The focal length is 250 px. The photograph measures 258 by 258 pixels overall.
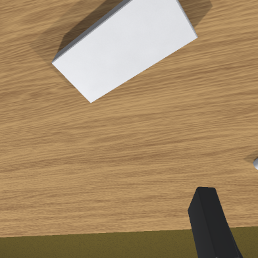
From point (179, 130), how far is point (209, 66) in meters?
0.08

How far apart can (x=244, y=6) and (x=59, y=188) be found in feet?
1.08

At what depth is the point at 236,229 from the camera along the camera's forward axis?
2076mm

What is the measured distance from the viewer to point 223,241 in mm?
97

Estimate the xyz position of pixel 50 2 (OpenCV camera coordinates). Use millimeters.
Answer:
(-66, -106, 201)

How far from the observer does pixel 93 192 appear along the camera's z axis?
385 millimetres

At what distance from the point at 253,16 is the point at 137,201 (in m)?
0.29

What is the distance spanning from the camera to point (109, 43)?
20.3 cm

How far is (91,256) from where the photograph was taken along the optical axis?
261.1 centimetres

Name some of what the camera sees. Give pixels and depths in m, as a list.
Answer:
- box (126,40): 0.201 m

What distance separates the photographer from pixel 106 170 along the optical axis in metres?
0.35

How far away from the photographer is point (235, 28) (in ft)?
0.70

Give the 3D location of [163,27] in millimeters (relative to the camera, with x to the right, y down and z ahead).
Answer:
(27, -79, 193)

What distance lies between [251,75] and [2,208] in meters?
0.44

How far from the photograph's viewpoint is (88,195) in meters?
0.39
